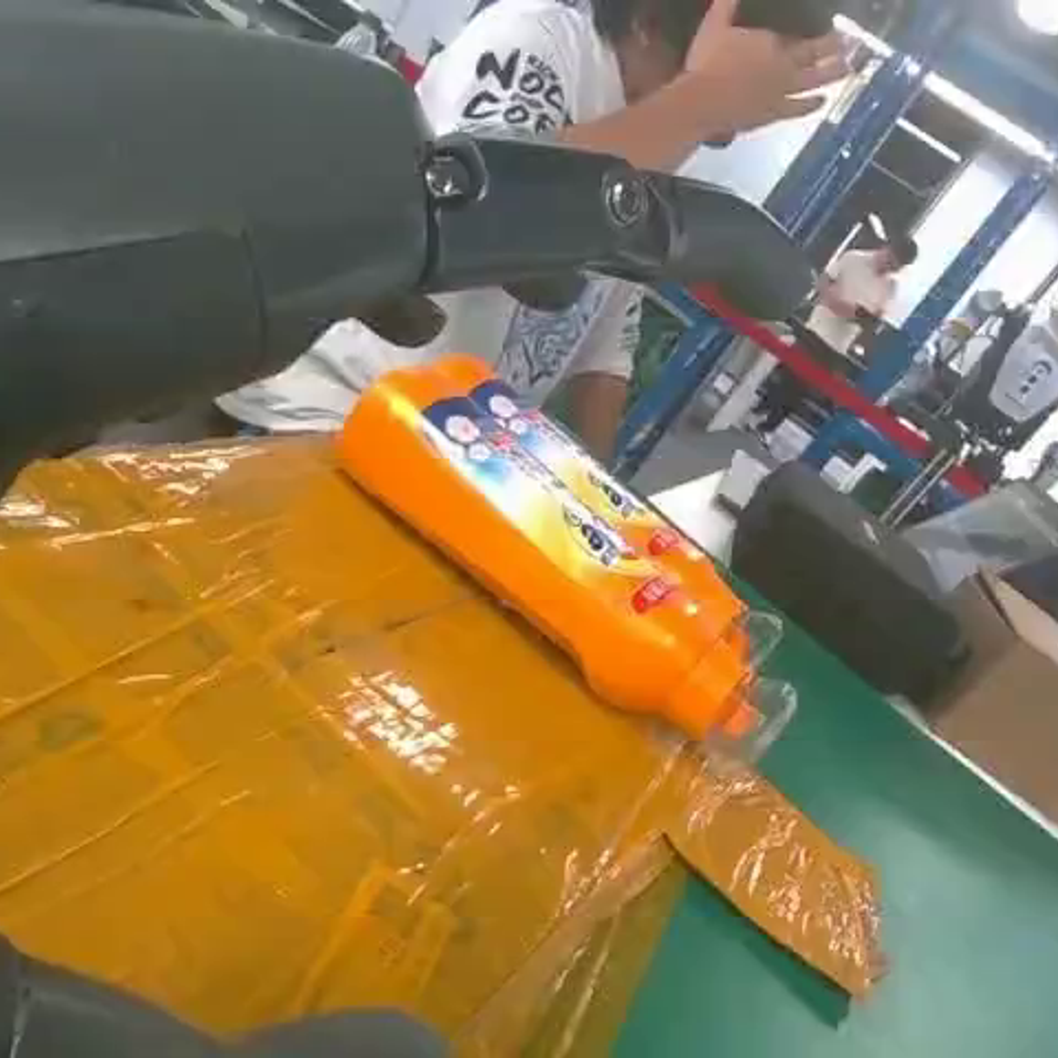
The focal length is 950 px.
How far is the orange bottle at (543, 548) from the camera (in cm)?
53.0
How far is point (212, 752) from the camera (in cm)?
32.5
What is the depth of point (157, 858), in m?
0.278
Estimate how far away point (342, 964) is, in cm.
28.7
